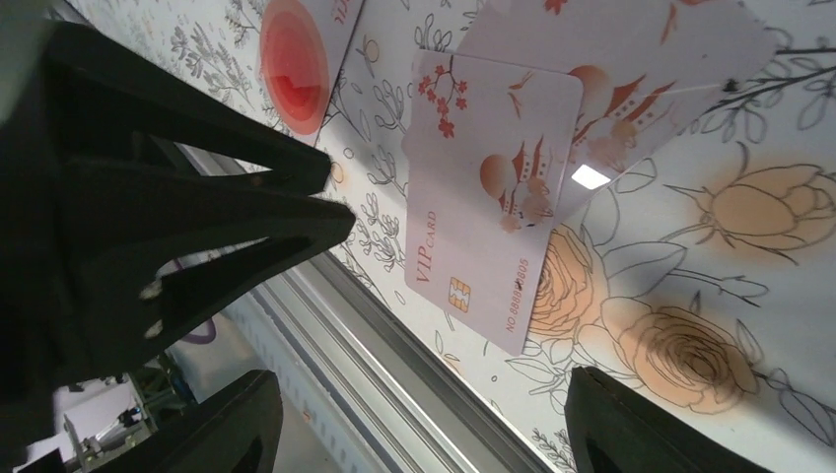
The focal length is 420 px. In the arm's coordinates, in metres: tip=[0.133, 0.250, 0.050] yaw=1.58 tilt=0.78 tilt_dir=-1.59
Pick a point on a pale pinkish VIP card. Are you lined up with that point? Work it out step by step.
Pale pinkish VIP card: pixel (495, 110)
Spot straight below the gripper: (537, 310)
Error right in the picture ≈ -0.018 m
Error up in the picture ≈ 0.055 m
Picture right, in the arm's axes = (cos(yaw), sin(yaw)) = (cos(1.58), sin(1.58)) = (-0.009, 1.000)
Picture up, in the arm's axes = (-sin(yaw), cos(yaw)) = (-1.000, -0.009)
Move = error right × picture right + error up × picture up = -0.018 × (-0.009, 1.000) + 0.055 × (-1.000, -0.009) = (-0.055, -0.018) m
New position = tip + move = (0.133, 0.250) + (-0.055, -0.018) = (0.078, 0.232) m
Length of the move = √((-0.055)² + (-0.018)²) = 0.058 m
Lined up (within 0.02 m)? 0.058 ≥ 0.02, so no
